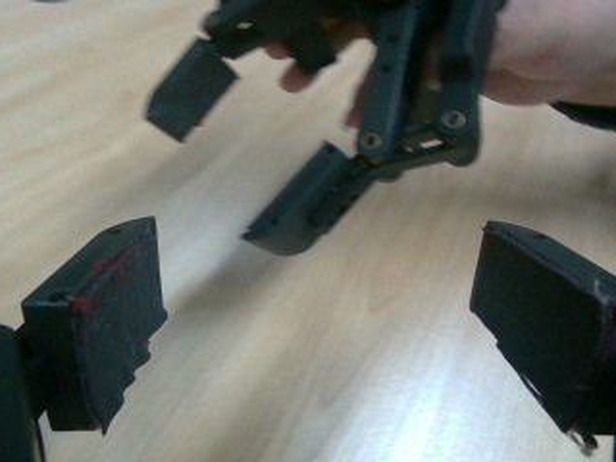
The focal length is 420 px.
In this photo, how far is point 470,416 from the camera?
0.656 feet

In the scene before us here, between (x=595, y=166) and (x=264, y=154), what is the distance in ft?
0.908

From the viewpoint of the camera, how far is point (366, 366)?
0.205 meters

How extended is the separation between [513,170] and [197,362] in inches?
10.85

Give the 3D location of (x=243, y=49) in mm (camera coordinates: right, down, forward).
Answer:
(-28, -78, 177)

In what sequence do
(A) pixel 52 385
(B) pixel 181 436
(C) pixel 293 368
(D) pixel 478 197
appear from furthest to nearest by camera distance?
(D) pixel 478 197 → (C) pixel 293 368 → (B) pixel 181 436 → (A) pixel 52 385

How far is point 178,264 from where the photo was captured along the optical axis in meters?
0.218

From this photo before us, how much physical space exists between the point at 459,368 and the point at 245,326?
0.109m

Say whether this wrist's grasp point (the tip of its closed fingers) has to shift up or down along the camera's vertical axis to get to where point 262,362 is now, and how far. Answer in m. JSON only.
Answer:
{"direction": "down", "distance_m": 0.054}

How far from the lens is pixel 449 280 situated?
9.84 inches

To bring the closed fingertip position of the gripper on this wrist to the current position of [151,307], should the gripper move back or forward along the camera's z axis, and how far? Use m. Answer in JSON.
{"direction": "back", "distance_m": 0.026}

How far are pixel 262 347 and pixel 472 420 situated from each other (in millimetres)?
103

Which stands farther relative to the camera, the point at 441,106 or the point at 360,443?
the point at 360,443

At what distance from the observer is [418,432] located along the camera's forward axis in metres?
0.190

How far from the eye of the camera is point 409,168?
0.129 m

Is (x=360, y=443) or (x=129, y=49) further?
(x=129, y=49)

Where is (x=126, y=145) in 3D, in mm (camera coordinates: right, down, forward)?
(-119, -56, 265)

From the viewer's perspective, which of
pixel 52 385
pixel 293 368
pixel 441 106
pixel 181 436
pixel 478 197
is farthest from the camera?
pixel 478 197

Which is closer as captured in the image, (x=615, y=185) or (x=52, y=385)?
(x=52, y=385)

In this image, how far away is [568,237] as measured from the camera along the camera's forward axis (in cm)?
29.6

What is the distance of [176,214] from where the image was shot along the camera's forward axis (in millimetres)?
239

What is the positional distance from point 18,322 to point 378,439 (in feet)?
0.558

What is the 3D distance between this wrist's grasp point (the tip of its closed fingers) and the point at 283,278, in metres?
0.116

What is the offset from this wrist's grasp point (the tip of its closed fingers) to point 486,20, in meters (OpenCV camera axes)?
(0.052, -0.071, 0.015)

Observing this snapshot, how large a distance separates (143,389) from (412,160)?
0.474 feet

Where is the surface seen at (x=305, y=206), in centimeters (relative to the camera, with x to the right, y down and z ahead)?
(-0.1, -0.7, 12.7)

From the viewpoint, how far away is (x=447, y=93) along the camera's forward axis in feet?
0.405
